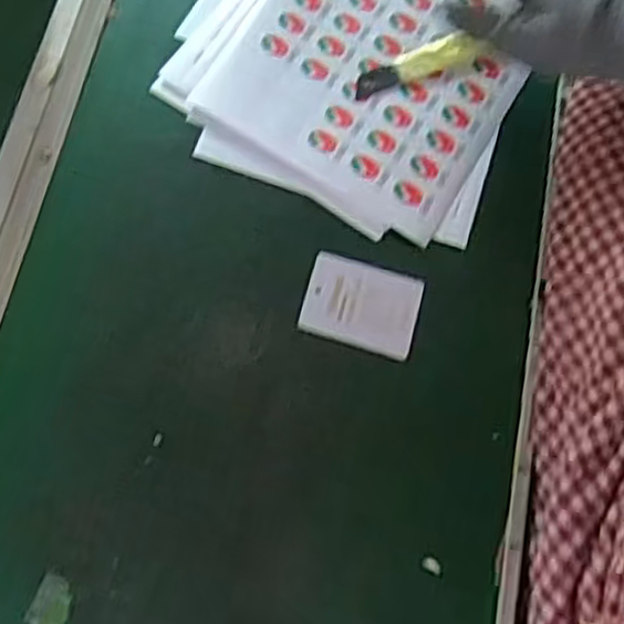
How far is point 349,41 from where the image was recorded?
0.561 m

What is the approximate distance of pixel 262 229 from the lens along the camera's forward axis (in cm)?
53.6

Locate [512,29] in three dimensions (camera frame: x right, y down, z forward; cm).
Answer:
(11.8, -16.7, 47.3)

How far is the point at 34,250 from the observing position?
521 mm

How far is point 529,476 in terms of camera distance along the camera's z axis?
510 millimetres

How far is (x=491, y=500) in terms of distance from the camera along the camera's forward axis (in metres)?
0.509

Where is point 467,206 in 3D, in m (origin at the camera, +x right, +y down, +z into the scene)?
(0.101, -0.071, 0.542)

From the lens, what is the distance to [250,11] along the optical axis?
557 mm

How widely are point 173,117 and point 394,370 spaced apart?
224mm

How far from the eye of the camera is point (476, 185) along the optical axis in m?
0.545

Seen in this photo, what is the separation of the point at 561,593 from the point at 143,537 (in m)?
0.226

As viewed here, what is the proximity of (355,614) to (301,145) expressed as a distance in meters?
0.282

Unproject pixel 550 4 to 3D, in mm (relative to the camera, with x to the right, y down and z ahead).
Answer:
(140, -181, 473)

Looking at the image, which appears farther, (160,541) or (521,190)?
(521,190)

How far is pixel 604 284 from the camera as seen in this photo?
0.492 metres

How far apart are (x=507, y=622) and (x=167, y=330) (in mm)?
249

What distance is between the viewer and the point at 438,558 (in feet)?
1.649

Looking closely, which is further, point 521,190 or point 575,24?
point 521,190

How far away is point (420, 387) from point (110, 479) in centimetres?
19.4

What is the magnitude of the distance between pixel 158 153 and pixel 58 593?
27.6cm

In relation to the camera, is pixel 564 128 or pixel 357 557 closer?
pixel 357 557
